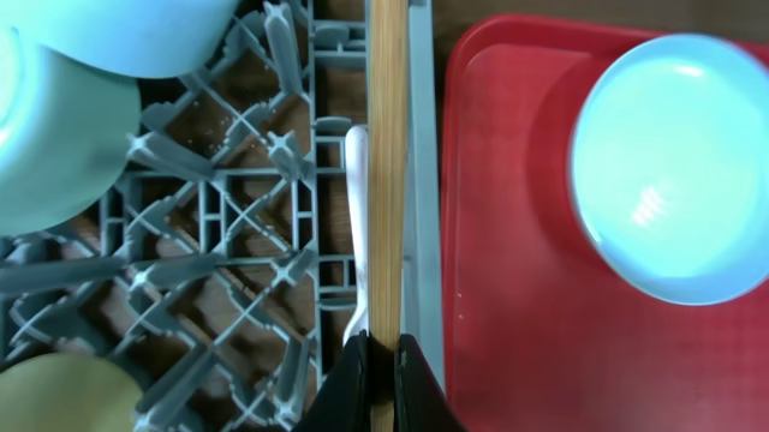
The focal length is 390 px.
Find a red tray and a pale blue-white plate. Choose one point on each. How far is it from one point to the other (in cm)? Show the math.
Red tray: pixel (578, 355), depth ≈ 26.8 cm
Pale blue-white plate: pixel (668, 161), depth ≈ 28.0 cm
Offset across the image ≈ 15.4 cm
Depth offset = 28.0 − 26.8 = 1.2 cm
Distance = √(offset across the image² + depth offset²) = √(15.4² + 1.2²) = 15.4 cm
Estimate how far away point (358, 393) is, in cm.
6.7
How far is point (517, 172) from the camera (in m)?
0.265
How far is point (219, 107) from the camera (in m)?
0.235
